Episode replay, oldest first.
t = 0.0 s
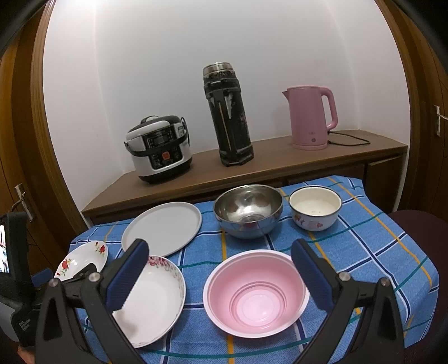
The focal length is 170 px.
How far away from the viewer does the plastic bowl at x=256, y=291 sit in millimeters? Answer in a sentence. In this image, the depth of the plastic bowl at x=256, y=291 is roughly 201 mm.
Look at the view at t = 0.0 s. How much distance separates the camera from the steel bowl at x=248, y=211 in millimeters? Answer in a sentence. The steel bowl at x=248, y=211 sits 350 mm from the camera.
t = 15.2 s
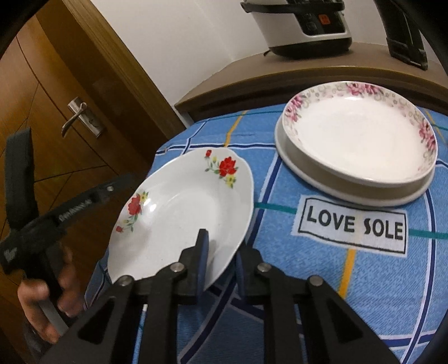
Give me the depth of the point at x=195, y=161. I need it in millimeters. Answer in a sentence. Seen from the camera, the point at x=195, y=161 lies at a depth of 192 mm.
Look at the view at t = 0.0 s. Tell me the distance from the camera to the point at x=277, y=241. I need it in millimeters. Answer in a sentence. From the lens, the point at x=277, y=241 is about 281 mm away.
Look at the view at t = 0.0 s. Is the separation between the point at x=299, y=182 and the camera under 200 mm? Nope
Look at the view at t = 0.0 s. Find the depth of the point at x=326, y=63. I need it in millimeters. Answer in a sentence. The z-distance from the camera to the point at x=326, y=63 is 608 mm.
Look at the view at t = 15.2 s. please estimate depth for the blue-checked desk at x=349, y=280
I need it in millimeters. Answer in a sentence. Seen from the camera, the blue-checked desk at x=349, y=280 lies at a depth of 74 mm.
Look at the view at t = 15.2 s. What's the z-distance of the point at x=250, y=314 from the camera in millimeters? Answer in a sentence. The scene depth at the point at x=250, y=314 is 91 mm.
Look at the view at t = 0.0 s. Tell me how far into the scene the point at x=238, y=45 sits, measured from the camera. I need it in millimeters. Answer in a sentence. The distance from the camera to the point at x=238, y=45 is 604 mm.
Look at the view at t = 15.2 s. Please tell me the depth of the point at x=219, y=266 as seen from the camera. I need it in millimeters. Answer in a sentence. Relative to the camera, the point at x=219, y=266 sits at a depth of 98 mm.
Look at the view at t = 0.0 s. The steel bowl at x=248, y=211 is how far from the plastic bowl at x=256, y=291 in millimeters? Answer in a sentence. The vector from the plastic bowl at x=256, y=291 to the steel bowl at x=248, y=211 has a length of 177 mm.
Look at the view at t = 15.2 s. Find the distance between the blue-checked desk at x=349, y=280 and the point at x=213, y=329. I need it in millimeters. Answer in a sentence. Between the blue-checked desk at x=349, y=280 and the point at x=213, y=329, the distance is 99 mm.
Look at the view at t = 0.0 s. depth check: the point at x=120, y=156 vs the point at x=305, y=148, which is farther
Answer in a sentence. From the camera's viewpoint, the farther of the point at x=120, y=156 and the point at x=305, y=148 is the point at x=120, y=156.
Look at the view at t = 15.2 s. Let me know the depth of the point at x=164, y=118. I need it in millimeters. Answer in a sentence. Along the camera's viewing axis, the point at x=164, y=118 is 371 mm out.
